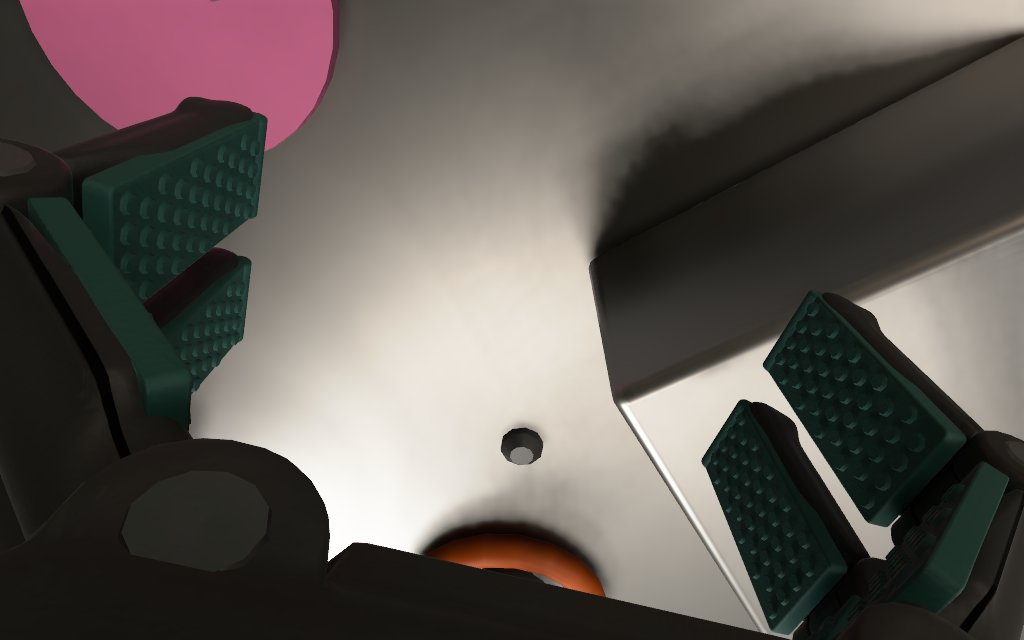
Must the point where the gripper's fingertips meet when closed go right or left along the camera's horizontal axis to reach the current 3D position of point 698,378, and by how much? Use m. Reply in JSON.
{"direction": "right", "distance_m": 0.050}

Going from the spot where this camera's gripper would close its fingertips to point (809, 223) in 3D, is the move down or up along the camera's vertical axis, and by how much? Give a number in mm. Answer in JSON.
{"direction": "up", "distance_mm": 29}

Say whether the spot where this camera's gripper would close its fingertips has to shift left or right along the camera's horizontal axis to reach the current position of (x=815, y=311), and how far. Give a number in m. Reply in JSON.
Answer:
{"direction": "right", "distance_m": 0.060}

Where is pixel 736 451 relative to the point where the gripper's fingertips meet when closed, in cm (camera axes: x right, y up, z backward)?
(4.9, -3.1, -0.5)

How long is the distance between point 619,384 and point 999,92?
0.151m

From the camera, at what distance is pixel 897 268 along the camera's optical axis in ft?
0.491

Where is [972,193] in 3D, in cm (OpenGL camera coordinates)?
(12.0, 3.3, -15.6)

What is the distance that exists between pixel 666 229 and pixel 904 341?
0.099 meters

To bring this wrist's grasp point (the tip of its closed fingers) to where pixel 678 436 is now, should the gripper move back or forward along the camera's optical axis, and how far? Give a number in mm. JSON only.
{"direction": "forward", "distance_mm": 46}

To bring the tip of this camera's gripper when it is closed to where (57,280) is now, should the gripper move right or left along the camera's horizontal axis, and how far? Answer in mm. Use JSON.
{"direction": "left", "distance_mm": 42}

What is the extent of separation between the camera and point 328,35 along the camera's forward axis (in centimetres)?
21.0

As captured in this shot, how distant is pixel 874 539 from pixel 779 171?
0.131 meters

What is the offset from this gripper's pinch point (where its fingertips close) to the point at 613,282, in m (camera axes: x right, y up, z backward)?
(0.037, 0.013, -0.096)

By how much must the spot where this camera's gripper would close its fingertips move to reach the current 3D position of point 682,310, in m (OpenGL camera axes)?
(0.052, 0.002, -0.056)

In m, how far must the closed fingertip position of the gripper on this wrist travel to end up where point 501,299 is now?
0.139

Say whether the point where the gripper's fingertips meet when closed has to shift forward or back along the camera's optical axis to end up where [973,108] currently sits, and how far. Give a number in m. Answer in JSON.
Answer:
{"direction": "forward", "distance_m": 0.058}

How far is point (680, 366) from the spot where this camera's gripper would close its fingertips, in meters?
0.060

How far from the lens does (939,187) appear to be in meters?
0.165

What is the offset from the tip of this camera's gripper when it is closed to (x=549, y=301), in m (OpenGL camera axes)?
(0.016, 0.007, -0.138)

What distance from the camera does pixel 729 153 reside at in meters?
0.233
